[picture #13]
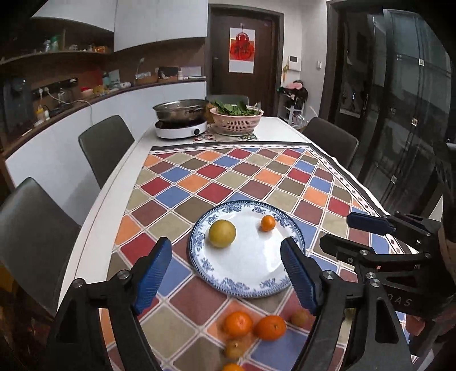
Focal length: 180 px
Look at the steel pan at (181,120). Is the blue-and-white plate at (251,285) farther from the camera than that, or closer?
closer
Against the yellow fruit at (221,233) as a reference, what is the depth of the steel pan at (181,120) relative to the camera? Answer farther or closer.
farther
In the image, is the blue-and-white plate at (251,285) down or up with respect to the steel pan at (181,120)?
down
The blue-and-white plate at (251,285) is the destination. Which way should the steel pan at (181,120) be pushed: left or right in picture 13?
right
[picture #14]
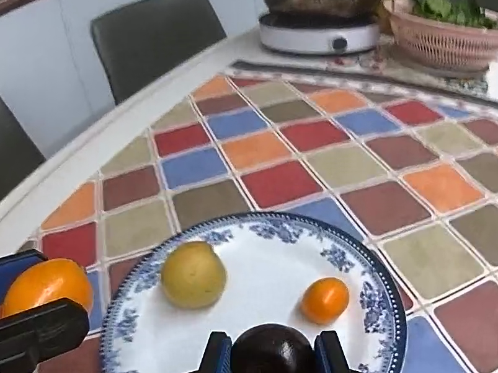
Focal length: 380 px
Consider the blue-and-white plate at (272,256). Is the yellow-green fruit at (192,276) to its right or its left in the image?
left
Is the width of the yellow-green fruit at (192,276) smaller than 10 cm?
yes
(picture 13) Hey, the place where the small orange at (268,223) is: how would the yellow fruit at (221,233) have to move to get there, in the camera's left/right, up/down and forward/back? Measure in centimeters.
right 9.0 cm / up 1.0 cm / forward 4.1 cm
